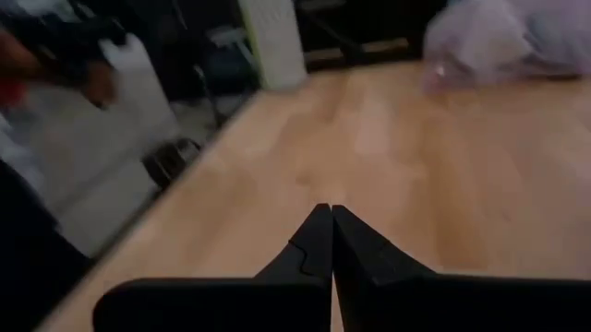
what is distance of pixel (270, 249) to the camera I'd estimate 31.1 cm.
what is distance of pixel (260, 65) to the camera I'd estimate 63.7 cm.
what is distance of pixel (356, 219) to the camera I'd estimate 9.2 cm.
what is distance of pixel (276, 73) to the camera I'd estimate 64.9 cm.
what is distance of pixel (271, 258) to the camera I'd estimate 29.9 cm.
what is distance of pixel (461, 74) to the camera I'd estimate 51.0 cm.
